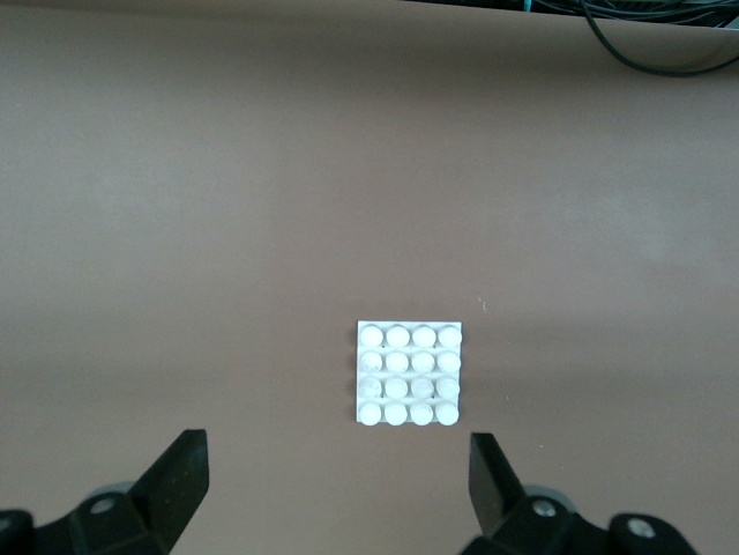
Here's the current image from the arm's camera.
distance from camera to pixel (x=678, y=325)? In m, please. Pixel (x=678, y=325) sits 0.568 m from the camera.
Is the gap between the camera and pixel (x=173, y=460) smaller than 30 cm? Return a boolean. True
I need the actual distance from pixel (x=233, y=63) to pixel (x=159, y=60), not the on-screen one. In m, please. Between pixel (x=233, y=63) and pixel (x=159, y=60), the distance is 0.086 m.
